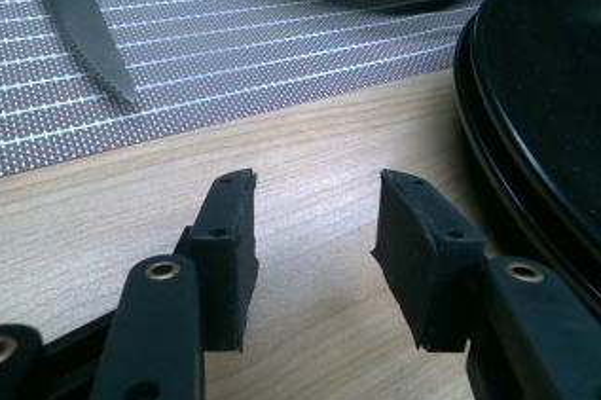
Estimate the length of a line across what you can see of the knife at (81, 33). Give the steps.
Physical span ≈ 1.8 cm
Opposite edges: (62, 42), (106, 23)
Span in pixels = √((106 - 62)² + (42 - 23)²) = 48 px
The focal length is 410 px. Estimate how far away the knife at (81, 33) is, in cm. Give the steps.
Distance = focal length × physical span / span in pixels = 410 × 1.8 / 48 = 15.4 cm
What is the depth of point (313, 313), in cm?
11.2
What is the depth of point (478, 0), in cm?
23.9
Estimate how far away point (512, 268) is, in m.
0.067
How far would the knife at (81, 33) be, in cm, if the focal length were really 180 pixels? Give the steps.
Distance = focal length × physical span / span in pixels = 180 × 1.8 / 48 = 6.8 cm
